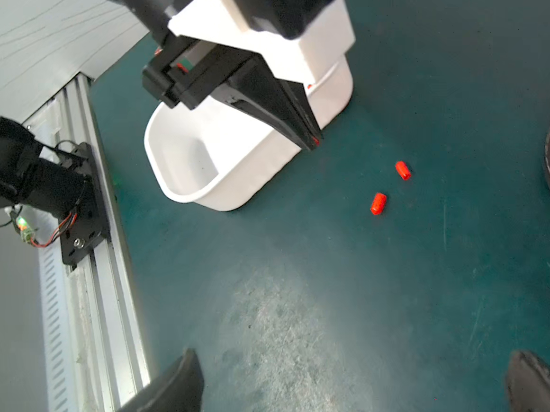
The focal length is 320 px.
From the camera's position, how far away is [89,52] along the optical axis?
73.5cm

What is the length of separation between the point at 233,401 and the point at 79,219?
0.356 meters

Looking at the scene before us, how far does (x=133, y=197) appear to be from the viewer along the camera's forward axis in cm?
51.6

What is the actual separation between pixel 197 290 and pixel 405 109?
0.302 meters

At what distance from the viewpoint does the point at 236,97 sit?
8.11 inches

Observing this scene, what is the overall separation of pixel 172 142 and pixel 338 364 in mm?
330

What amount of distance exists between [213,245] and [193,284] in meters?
0.045

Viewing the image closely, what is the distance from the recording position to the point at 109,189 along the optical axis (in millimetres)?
549

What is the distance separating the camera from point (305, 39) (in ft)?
0.398

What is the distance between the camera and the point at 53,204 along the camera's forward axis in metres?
0.524

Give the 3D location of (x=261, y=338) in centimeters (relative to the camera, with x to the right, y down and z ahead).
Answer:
(-1.0, 12.0, 32.8)

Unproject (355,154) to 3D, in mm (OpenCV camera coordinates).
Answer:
(92, -54, 346)

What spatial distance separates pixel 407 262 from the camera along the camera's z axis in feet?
0.906

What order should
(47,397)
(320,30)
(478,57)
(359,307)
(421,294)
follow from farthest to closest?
(47,397) > (478,57) > (359,307) > (421,294) > (320,30)

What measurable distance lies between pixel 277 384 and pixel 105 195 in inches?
15.09

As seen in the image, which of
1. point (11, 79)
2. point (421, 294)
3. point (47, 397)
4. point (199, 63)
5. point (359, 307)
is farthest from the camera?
point (11, 79)

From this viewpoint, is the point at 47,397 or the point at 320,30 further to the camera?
the point at 47,397

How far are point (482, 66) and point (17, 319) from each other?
2.205ft

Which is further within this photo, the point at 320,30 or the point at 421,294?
the point at 421,294

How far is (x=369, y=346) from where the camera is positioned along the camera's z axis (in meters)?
0.270

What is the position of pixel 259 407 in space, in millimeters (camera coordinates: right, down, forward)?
(-10, 169, 304)

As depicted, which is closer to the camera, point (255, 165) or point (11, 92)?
point (255, 165)

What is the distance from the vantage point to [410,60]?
13.95 inches
